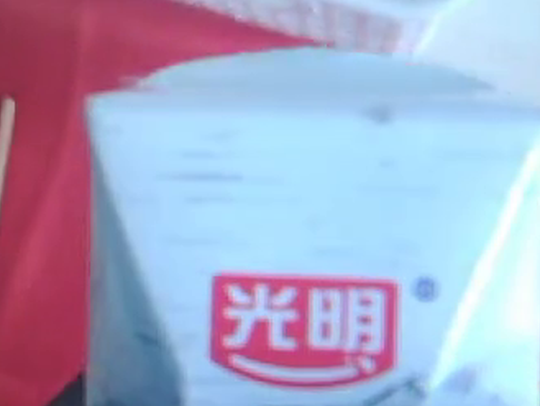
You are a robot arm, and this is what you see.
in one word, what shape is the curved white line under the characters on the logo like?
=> arc
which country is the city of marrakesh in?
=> marrakesh is in morocco.
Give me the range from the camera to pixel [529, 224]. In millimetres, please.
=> The estimated depth of pixel [529, 224] from the camera is 78 mm.
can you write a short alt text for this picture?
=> a blurry close-up of a pale blue carton with a red logo in front of something red.
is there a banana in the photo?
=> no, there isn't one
